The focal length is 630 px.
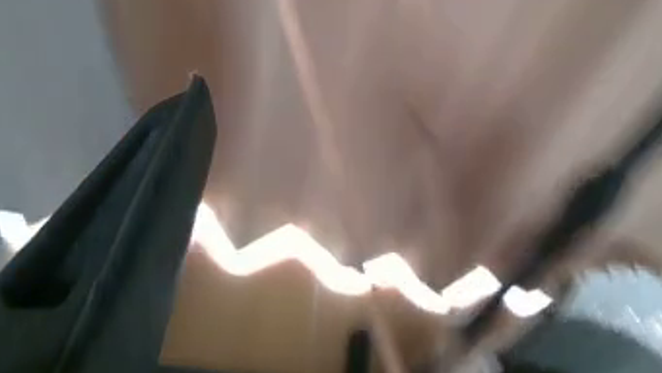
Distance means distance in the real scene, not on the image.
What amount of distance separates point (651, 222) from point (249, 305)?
0.650 meters

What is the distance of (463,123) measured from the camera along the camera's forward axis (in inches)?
34.93

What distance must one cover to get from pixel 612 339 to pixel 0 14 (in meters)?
0.914

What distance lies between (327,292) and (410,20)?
22.48 inches

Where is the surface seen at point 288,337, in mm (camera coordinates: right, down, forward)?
(-68, 248, 1090)

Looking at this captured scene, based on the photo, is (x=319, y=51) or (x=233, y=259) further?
(x=233, y=259)

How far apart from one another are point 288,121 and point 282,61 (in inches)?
4.65

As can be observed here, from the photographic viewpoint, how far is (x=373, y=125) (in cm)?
89.3

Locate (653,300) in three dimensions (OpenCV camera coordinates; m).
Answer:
(0.442, 0.157, 0.839)

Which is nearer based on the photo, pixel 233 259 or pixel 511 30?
pixel 511 30

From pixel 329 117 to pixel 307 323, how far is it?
404 millimetres

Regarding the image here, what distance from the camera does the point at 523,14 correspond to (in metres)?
0.708

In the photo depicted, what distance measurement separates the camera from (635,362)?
92.1 cm

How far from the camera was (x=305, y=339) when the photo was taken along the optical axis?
1.099m

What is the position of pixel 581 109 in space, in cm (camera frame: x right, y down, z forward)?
(35.3, -10.7, 85.7)

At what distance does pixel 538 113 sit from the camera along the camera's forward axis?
34.13 inches

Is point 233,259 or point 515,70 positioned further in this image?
point 233,259

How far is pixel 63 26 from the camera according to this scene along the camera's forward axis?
0.735 m

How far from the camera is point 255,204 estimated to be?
1087 mm

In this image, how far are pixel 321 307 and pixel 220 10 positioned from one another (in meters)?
0.589

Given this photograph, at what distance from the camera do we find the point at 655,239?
0.876 m
